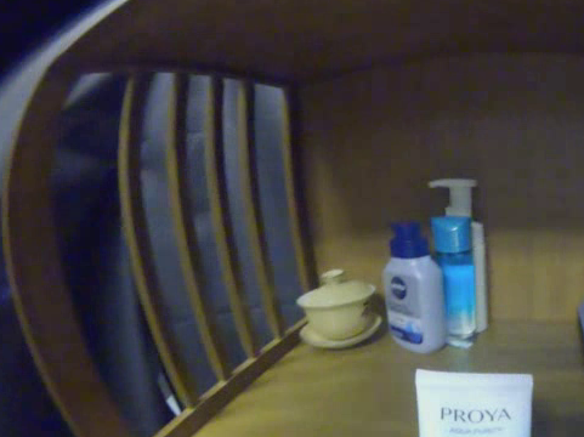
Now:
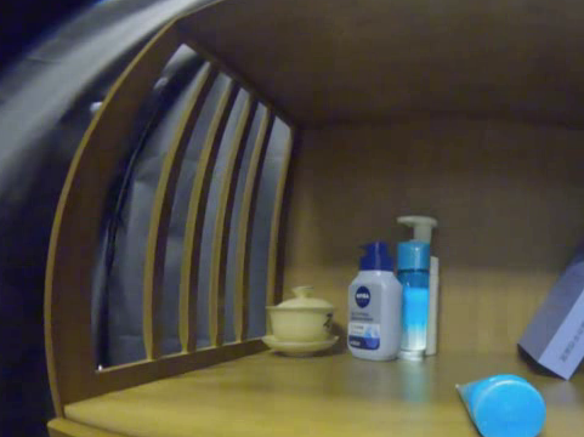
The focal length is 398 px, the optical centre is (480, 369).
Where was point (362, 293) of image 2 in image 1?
[397, 283]
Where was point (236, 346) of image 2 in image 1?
[274, 348]
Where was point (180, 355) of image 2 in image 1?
[218, 388]
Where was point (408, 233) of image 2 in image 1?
[444, 198]
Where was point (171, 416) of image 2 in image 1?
out of view
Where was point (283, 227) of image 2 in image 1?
[300, 198]
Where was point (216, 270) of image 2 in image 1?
[230, 284]
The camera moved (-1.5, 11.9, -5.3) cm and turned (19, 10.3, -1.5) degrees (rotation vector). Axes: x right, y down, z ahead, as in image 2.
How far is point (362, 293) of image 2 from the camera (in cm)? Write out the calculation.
Match in image 1: (397, 283)
Lens distortion: too large to triangulate
Depth ≈ 40.0 cm
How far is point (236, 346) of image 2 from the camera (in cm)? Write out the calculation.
Match in image 1: (274, 348)
Lens distortion: too large to triangulate
Depth ≈ 38.3 cm
